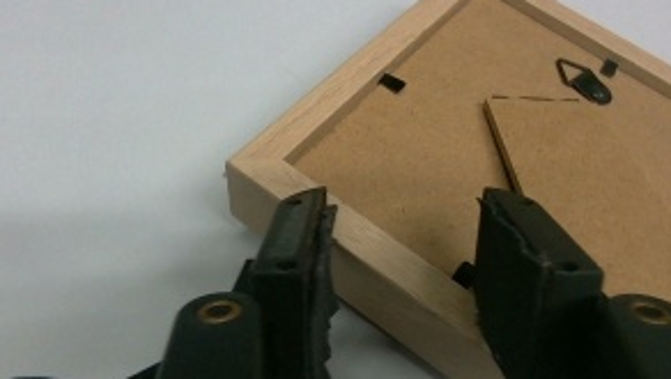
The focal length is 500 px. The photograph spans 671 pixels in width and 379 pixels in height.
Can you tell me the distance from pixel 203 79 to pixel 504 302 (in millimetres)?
117

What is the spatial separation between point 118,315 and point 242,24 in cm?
10.7

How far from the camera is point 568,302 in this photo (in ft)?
0.232

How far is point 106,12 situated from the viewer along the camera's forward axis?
17.0cm

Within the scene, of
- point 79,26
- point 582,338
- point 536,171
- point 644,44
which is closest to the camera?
point 582,338

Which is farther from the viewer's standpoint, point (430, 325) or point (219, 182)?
point (219, 182)

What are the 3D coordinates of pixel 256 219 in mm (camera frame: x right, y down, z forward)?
(-19, 7, 122)

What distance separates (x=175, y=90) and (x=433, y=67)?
84 millimetres

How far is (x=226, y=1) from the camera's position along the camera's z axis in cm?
18.2

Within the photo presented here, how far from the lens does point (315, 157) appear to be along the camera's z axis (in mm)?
135

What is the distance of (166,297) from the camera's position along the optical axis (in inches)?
4.75

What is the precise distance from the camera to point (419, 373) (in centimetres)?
12.2

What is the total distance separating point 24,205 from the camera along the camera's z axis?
129 millimetres

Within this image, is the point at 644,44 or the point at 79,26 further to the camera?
the point at 644,44

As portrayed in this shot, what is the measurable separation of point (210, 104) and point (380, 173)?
0.190 ft

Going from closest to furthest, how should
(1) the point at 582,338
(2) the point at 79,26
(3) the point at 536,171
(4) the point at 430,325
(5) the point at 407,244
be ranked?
(1) the point at 582,338 → (4) the point at 430,325 → (5) the point at 407,244 → (3) the point at 536,171 → (2) the point at 79,26

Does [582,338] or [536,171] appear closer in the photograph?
[582,338]

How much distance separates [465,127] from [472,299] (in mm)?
73

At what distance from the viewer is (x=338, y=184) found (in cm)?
13.0

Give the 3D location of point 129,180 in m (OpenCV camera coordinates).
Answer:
(-0.055, -0.002, 0.137)

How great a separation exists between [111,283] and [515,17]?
166mm

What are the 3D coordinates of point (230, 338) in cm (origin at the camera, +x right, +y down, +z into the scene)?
(-1.3, 1.9, 6.4)

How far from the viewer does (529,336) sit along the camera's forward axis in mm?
74
